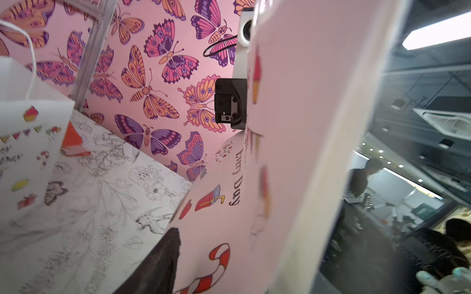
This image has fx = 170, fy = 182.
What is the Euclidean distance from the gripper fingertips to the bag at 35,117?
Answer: 15.3 in.
